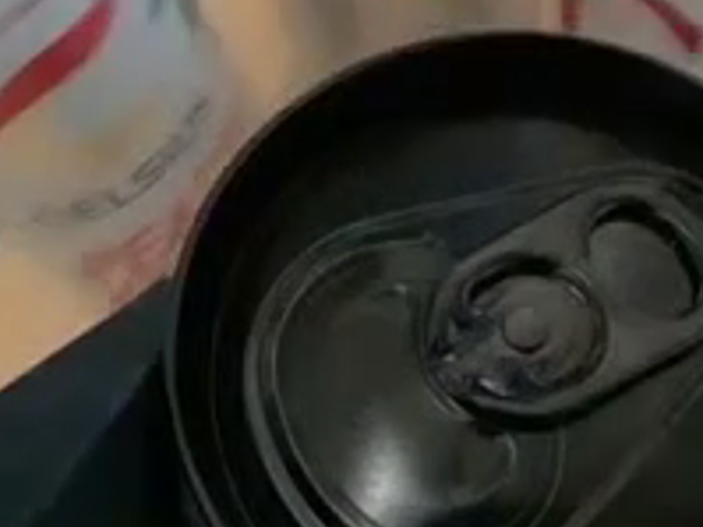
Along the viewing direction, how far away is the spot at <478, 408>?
9.2 centimeters.

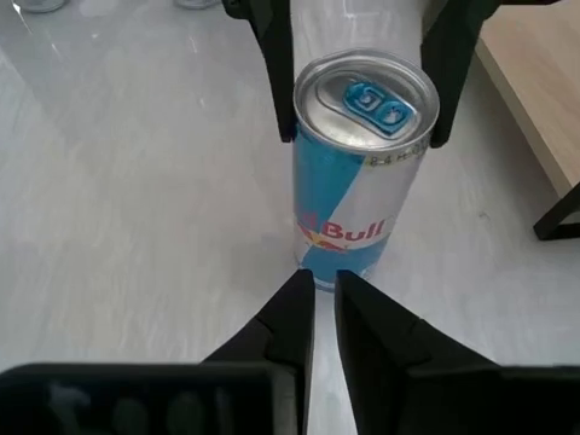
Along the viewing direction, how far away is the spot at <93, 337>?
22.3 centimeters.

